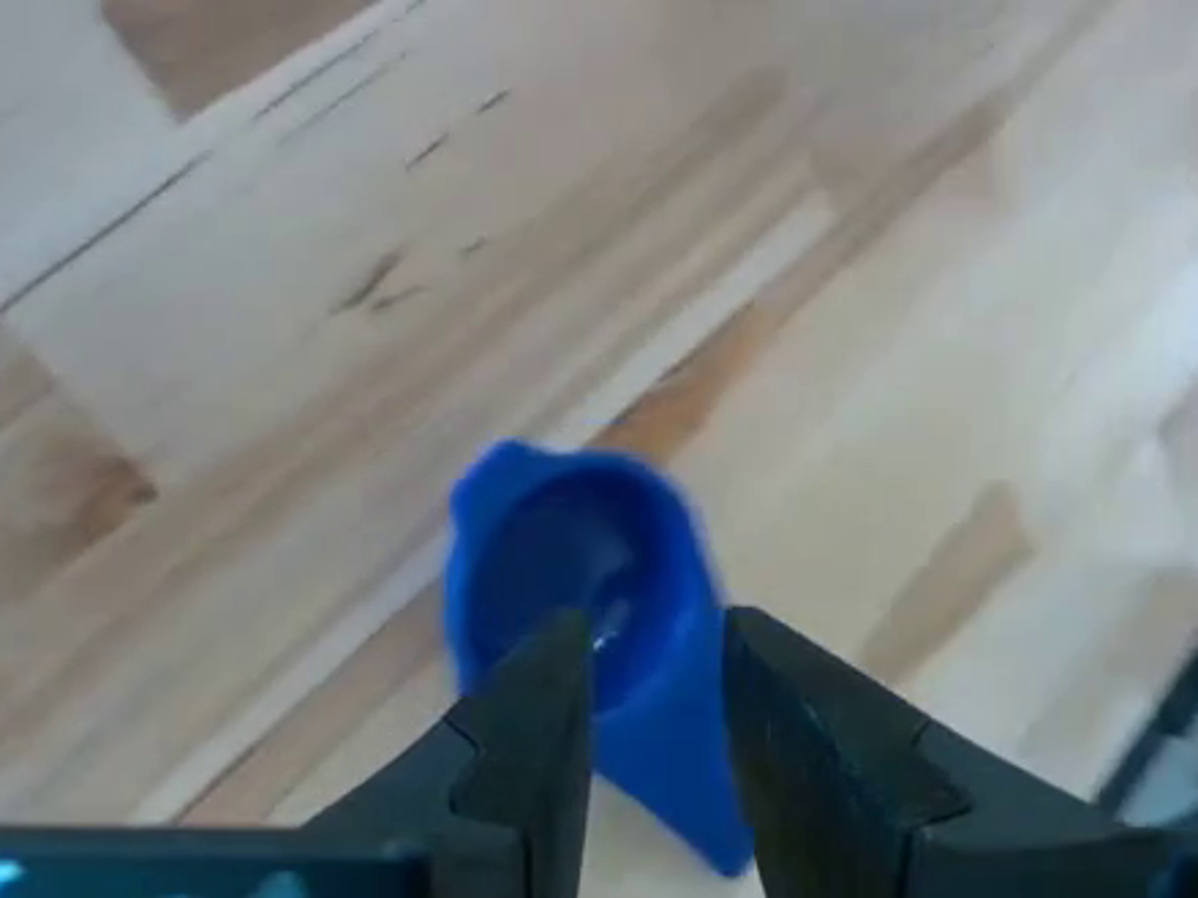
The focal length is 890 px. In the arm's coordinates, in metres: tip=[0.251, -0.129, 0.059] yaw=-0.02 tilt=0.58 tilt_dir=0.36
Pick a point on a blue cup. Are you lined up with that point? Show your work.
Blue cup: pixel (575, 540)
Where the gripper would land: (479, 566)
Error right in the picture: about 0.024 m
Error up in the picture: about 0.000 m
Picture right, in the arm's axes = (cos(yaw), sin(yaw)) = (cos(-0.02), sin(-0.02)) = (1.000, -0.020)
Picture up, in the arm's axes = (-sin(yaw), cos(yaw)) = (0.020, 1.000)
Move = error right * picture right + error up * picture up = 0.024 * (1.000, -0.020) + 0.000 * (0.020, 1.000) = (0.024, 0.000) m
Goal = tip + move = (0.251, -0.129) + (0.024, 0.000) = (0.275, -0.129) m
Distance to move = sqrt(0.024^2 + 0.000^2) = 0.024 m
Lined up (within 0.02 m)? 0.024 >= 0.02, so no
